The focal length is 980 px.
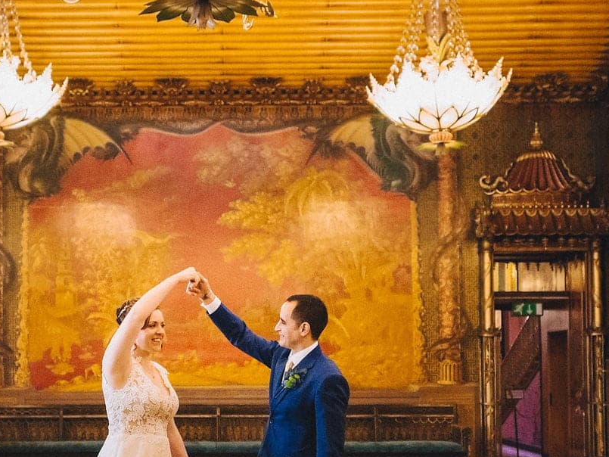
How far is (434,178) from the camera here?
13124 millimetres

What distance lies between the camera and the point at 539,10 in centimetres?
1238

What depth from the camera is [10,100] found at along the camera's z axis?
8.33 meters

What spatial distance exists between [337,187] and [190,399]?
11.0ft

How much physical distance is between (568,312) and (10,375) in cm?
758

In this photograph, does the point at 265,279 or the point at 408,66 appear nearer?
the point at 408,66

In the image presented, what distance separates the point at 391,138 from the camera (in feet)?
43.2

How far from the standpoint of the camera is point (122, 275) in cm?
1259

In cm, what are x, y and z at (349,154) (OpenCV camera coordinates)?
(57, -94, 1312)

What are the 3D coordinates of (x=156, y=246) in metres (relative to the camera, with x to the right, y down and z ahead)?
(-1.93, 0.23, 12.70)

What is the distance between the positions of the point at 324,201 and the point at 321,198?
0.21 ft

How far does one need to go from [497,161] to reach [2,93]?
7.08 metres

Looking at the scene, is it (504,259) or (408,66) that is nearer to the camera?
(408,66)

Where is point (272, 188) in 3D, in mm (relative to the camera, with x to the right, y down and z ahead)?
(-428, -514, 12963)

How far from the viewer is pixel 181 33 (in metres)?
12.3

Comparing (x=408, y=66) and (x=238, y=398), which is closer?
(x=408, y=66)

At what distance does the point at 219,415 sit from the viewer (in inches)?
482

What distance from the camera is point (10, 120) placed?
27.6 feet

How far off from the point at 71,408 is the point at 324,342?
3365 millimetres

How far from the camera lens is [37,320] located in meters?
12.4

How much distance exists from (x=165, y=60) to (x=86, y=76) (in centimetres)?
107
